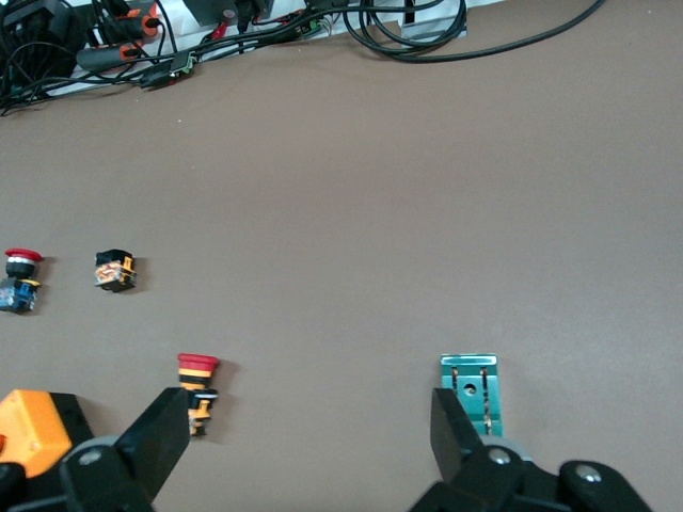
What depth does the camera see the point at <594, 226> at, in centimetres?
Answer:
The point at <594, 226> sits about 35.9 centimetres away.
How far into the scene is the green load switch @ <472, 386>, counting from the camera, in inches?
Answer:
Close to 11.9 inches.
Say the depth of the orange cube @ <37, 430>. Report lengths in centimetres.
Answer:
Roughly 38.1 centimetres.
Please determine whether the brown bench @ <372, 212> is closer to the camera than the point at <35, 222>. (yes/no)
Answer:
yes
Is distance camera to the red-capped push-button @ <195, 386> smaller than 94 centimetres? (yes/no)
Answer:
yes
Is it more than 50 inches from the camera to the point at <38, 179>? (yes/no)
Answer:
no
